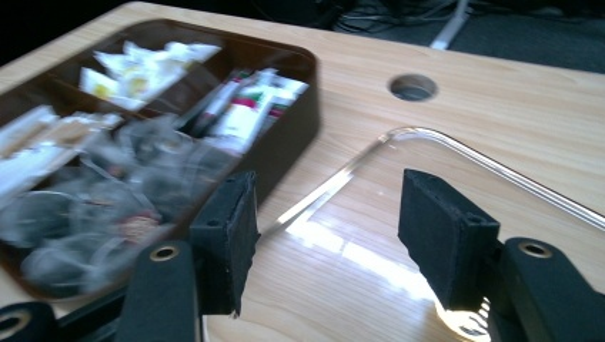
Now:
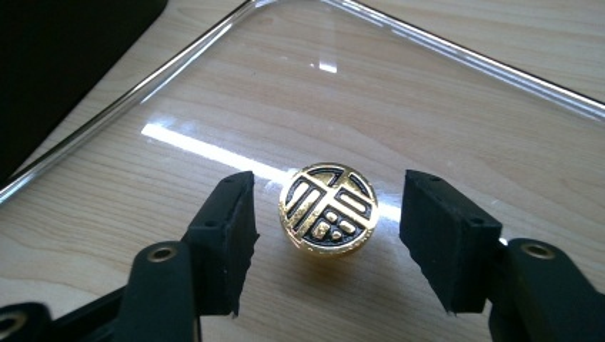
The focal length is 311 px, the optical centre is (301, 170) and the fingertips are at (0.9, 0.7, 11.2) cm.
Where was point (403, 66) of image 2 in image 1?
[504, 200]
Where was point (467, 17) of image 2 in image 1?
[553, 164]
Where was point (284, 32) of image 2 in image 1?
[409, 161]
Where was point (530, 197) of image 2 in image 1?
out of view
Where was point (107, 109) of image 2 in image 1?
[290, 207]
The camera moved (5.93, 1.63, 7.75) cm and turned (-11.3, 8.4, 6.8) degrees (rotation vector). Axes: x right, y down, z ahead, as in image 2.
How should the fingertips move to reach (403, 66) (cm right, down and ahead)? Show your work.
Same point in image 1: (504, 200)
Lens distortion: small
Without the rotation = (504, 200) rotated by (11.3, -8.4, -6.8) degrees = (444, 119)
Disparity in y = 119 - 66 = 53 px
Pixels from centre = 119 - 170 = -51 px
Depth = (focal length × move down - pixels from centre × move ahead) / disparity = (311 × 1.63 - (-51) × 7.75) / 53 = (506.93 - (-395.25)) / 53 = 902.18 / 53 = 17.0 cm
Right of the camera = (x - centre x) × depth / focal length = (403 - 301) × 17.0 / 311 = 5.6 cm
Down from the camera = (y - centre y) × depth / focal length = (66 - 170) × 17.0 / 311 = -5.7 cm
From the fingertips = (right, down, depth) - fingertips = (5.6, -5.7, 17.0) - (0.9, 0.7, 11.2) = (4.7, -6.4, 5.8) cm
Between the fingers? no
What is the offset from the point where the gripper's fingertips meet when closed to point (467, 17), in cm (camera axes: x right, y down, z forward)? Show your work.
Same point in image 1: (553, 164)
Lens distortion: small
Without the rotation = (553, 164) rotated by (11.3, -8.4, -6.8) degrees = (486, 80)
Disparity in y = 80 - 17 = 63 px
Pixels from centre = 80 - 170 = -90 px
Depth = (focal length × move down - pixels from centre × move ahead) / disparity = (311 × 1.63 - (-90) × 7.75) / 63 = (506.93 - (-697.5)) / 63 = 1204.43 / 63 = 19.1 cm
Right of the camera ≈ 10.3 cm
Down from the camera ≈ -9.6 cm
From the fingertips = (right, down, depth) - fingertips = (10.3, -9.6, 19.1) - (0.9, 0.7, 11.2) = (9.4, -10.3, 7.9) cm
Between the fingers? no
